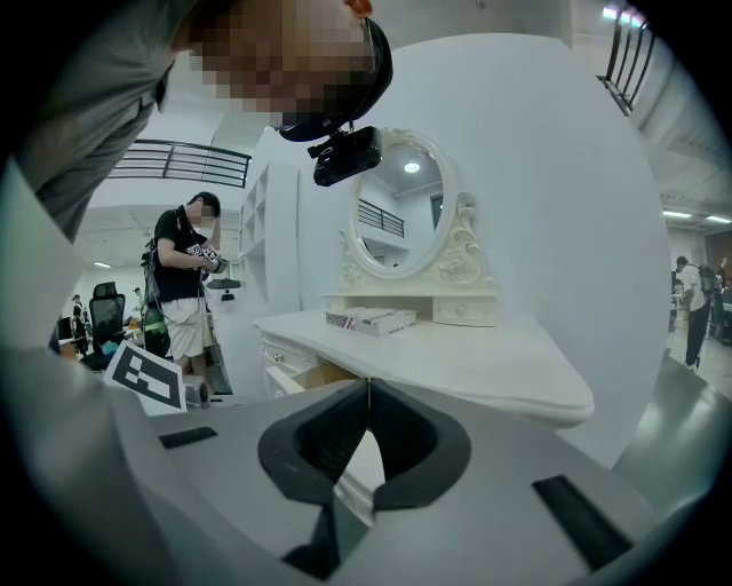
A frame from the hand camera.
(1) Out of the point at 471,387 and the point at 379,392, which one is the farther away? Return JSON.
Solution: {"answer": "point at 471,387"}
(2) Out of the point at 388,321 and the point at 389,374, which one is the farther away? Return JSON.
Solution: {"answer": "point at 388,321"}
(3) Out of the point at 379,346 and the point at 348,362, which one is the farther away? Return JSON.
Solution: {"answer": "point at 379,346"}
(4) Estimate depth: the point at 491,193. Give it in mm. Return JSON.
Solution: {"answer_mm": 467}
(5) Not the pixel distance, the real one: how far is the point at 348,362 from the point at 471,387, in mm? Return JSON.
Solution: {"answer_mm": 195}
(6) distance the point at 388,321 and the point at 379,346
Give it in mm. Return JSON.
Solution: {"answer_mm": 91}
